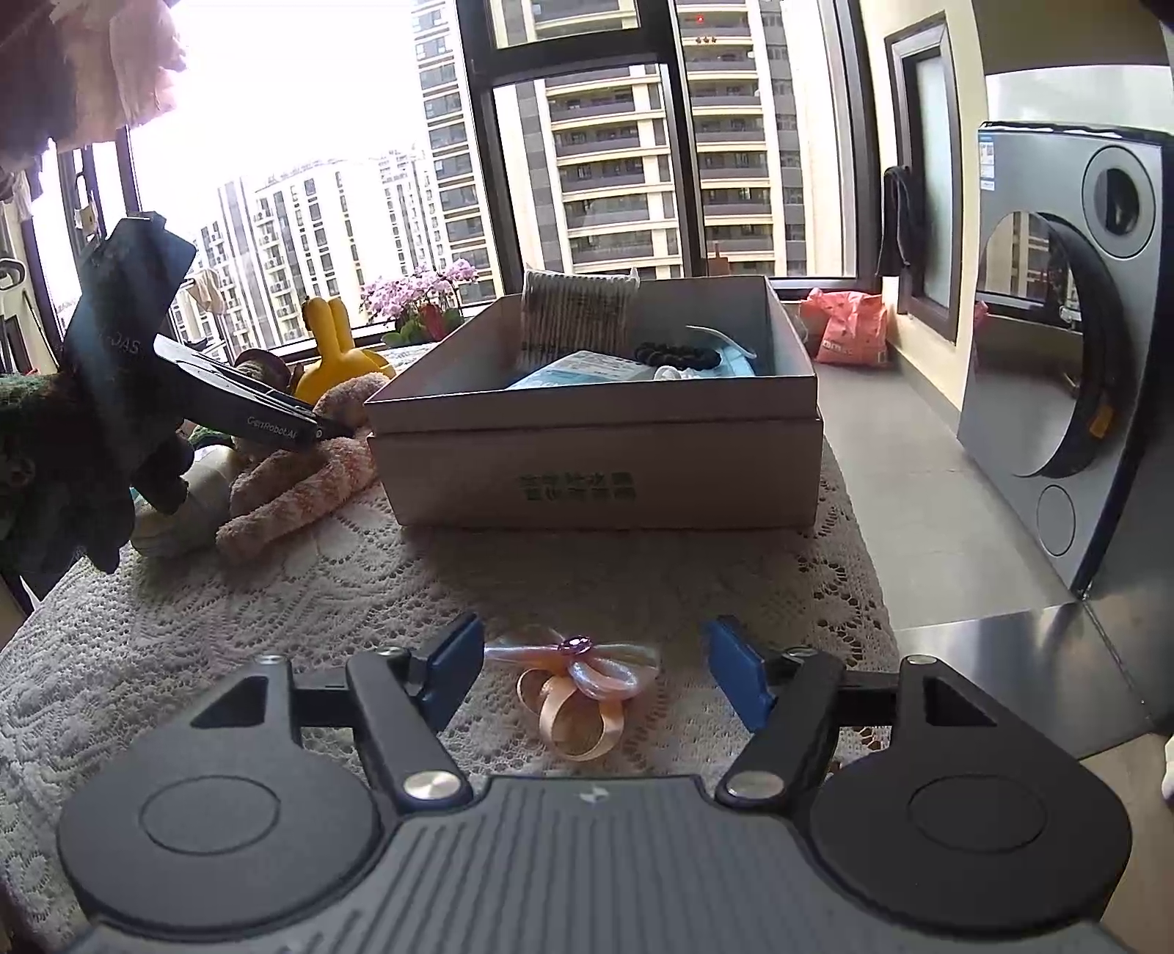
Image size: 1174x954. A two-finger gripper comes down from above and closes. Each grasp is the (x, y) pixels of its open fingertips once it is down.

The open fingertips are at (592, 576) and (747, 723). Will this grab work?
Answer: No

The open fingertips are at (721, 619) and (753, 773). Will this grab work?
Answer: No

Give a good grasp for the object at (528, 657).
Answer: [[566, 802], [589, 633]]

